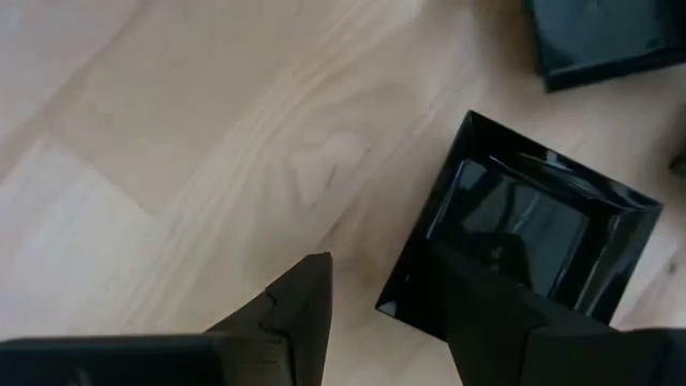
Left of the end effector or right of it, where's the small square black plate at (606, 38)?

right

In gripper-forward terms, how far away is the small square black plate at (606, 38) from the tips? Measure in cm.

2.5

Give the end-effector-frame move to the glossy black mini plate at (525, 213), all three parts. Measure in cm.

right by 4.7, up by 1.3, forward by 0.5

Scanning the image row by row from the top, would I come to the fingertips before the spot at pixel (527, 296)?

yes

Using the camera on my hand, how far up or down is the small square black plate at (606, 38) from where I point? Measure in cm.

up by 6.6

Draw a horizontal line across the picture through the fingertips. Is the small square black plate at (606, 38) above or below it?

above

